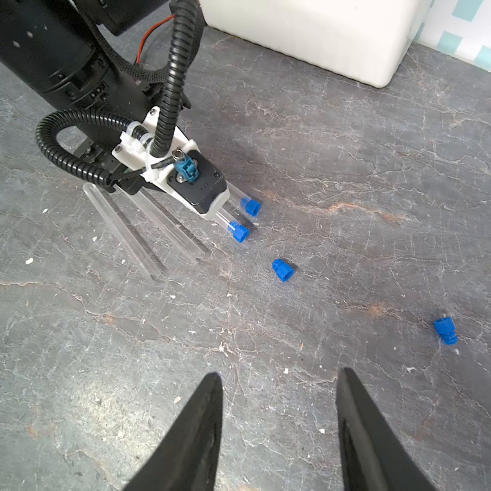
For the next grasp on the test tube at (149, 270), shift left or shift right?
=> left
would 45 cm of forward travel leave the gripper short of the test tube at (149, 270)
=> no
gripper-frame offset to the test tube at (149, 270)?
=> left 13.8 cm / down 7.3 cm / forward 18.7 cm
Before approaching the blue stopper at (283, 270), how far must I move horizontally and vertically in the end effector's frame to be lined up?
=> right 0.6 cm / down 6.2 cm
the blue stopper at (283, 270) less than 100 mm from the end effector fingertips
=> no
